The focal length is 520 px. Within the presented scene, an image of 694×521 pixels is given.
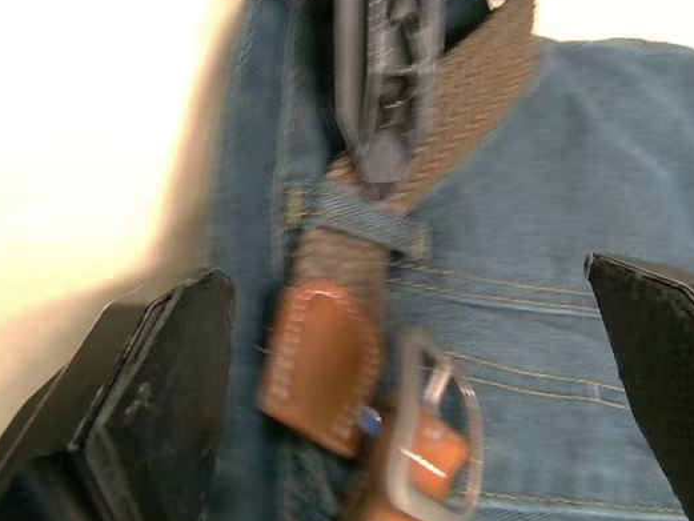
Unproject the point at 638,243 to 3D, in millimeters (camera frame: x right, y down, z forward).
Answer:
(124, -7, 216)

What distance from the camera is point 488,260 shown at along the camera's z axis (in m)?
0.180

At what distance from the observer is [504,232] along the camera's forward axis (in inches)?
7.42

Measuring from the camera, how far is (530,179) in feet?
0.665

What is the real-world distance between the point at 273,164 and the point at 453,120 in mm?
55

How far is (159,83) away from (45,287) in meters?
0.067

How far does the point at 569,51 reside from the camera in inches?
9.17

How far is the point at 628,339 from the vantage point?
0.087 metres

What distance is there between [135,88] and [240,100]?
3.5 cm

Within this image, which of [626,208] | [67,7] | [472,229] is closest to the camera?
[67,7]

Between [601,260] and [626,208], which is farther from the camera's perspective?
[626,208]

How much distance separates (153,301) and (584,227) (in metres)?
0.180

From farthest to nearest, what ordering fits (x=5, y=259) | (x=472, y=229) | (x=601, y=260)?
(x=472, y=229) → (x=5, y=259) → (x=601, y=260)

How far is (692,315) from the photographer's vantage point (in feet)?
0.228

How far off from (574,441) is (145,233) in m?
0.145

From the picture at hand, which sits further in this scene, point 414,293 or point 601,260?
point 414,293

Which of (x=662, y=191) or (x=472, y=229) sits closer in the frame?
(x=472, y=229)

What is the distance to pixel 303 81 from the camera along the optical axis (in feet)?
0.476

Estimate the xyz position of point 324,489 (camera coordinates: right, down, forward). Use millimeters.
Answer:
(-5, 49, 114)

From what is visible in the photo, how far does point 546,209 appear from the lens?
0.202 metres

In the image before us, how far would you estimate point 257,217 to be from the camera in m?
0.130

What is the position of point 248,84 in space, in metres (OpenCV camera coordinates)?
(-0.026, -0.046, 0.138)
